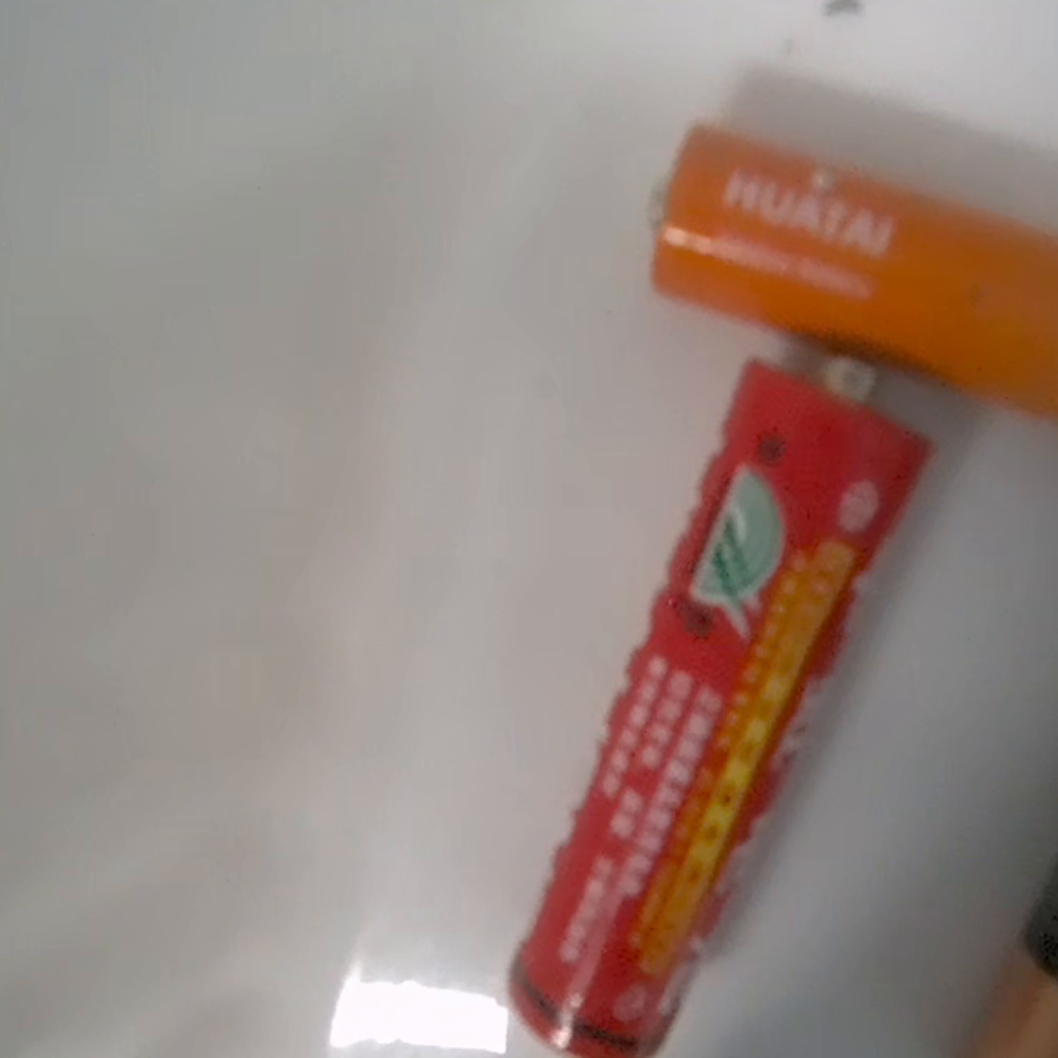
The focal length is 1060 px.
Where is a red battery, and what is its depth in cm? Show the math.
Position in the image: (817, 465)
Endpoints: (563, 1049), (858, 362)
Apparent size = √((858 - 563)² + (1049 - 362)²) = 748 px
Physical size ≈ 5.2 cm
Depth = focal length · physical size / apparent size = 1060 · 5.2 / 748 = 7.4 cm
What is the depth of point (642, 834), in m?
0.08
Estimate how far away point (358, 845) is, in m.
0.09
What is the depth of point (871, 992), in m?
0.09
